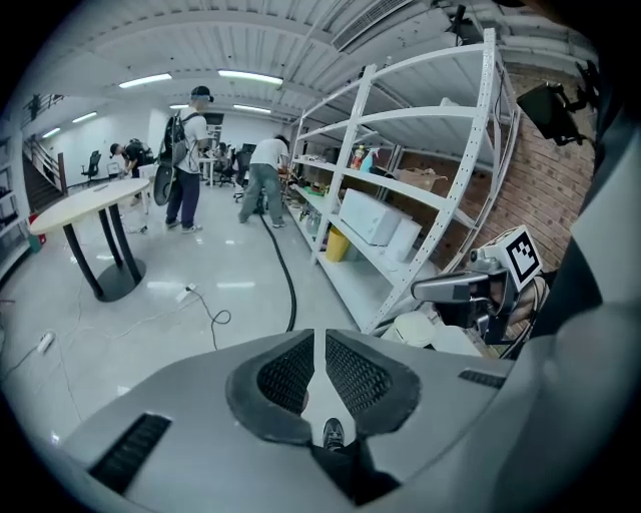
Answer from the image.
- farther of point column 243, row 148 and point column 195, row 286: point column 243, row 148
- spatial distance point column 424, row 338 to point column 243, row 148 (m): 3.59
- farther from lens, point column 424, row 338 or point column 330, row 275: point column 330, row 275
